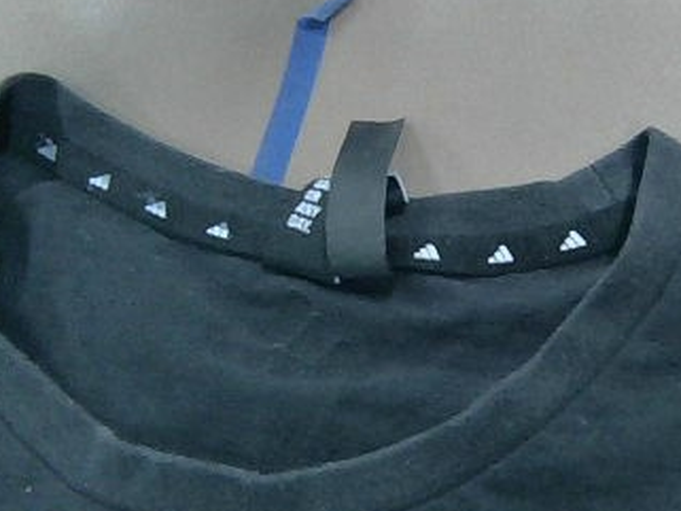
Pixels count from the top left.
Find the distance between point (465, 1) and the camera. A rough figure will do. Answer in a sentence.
The distance between the lens and point (465, 1) is 12 in.
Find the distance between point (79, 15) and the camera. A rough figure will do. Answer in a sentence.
The distance between the lens and point (79, 15) is 13 in.
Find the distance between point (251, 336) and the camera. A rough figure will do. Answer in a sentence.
The distance between the lens and point (251, 336) is 10 in.
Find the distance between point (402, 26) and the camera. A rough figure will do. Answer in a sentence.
The distance between the lens and point (402, 26) is 12 in.
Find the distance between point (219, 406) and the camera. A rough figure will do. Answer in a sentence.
The distance between the lens and point (219, 406) is 10 in.
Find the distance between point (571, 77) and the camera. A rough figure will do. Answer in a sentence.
The distance between the lens and point (571, 77) is 11 in.
